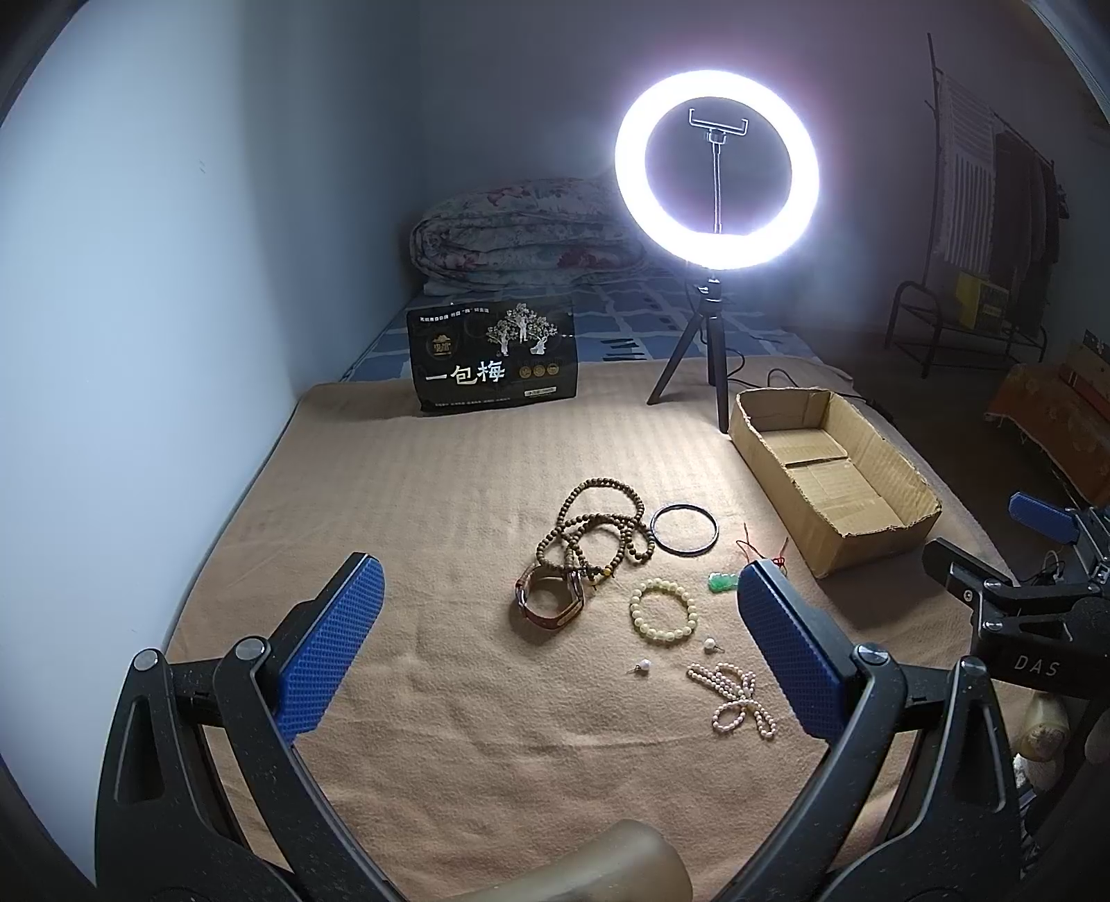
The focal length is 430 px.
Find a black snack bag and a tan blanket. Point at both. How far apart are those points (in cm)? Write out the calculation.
Black snack bag: at (494, 358), depth ≈ 58.6 cm
Tan blanket: at (431, 500), depth ≈ 45.4 cm
Gap in the image plane ≈ 18.8 cm
Depth gap = 58.6 − 45.4 = 13.2 cm
Straight-line distance = √(gap in the image plane² + depth gap²) = √(18.8² + 13.2²) = 23.0 cm
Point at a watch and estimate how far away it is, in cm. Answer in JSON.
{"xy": [552, 601], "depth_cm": 34.5}
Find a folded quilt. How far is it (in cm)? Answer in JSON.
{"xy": [521, 233], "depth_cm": 113.6}
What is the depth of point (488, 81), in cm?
113.1
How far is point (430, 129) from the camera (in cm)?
120.6
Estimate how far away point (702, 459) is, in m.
0.50
